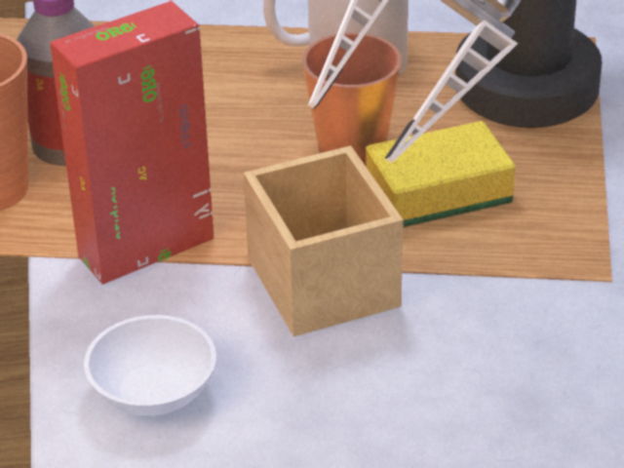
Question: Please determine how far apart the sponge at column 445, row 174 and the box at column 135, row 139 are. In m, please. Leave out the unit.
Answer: 0.24

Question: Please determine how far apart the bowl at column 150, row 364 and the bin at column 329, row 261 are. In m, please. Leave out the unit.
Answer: 0.14

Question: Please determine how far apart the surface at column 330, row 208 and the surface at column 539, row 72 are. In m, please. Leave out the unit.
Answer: 0.23

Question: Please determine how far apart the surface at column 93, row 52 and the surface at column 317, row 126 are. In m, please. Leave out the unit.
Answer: 0.25

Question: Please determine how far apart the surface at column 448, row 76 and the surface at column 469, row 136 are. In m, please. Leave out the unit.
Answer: 0.36

